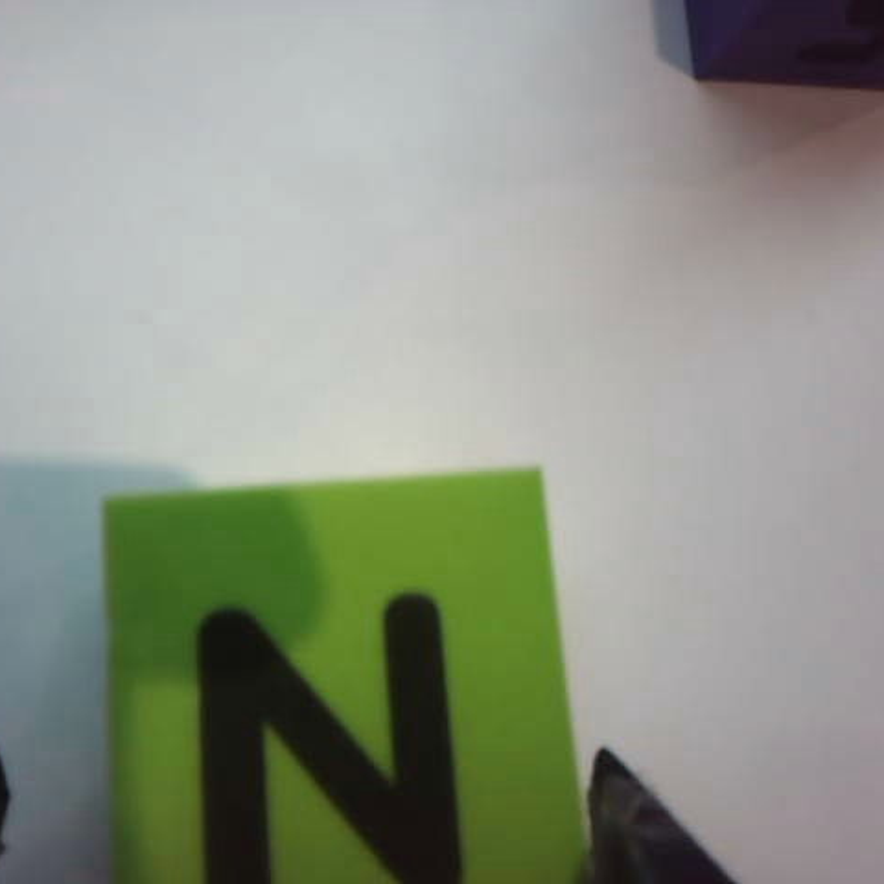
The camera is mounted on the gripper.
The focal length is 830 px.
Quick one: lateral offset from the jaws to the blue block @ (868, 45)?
10.0 centimeters right or so.
